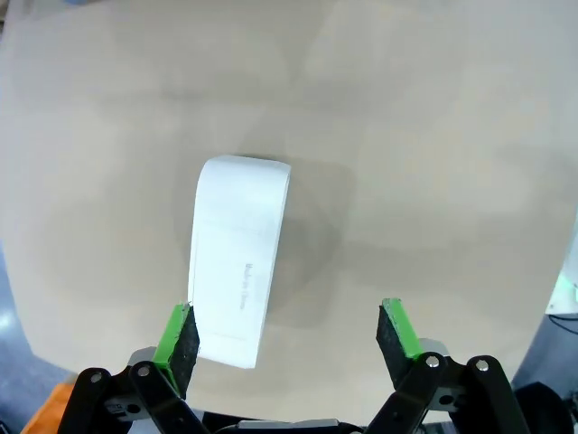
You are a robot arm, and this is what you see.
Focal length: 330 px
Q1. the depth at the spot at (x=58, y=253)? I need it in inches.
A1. 10.3 inches

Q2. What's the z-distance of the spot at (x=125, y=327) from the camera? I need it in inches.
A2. 11.0 inches

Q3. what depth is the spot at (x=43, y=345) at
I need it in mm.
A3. 300 millimetres

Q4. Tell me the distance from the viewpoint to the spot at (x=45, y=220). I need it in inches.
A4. 9.9 inches

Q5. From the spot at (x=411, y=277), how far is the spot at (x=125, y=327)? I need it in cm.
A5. 26.8 centimetres

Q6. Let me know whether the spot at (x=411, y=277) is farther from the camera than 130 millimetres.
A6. yes

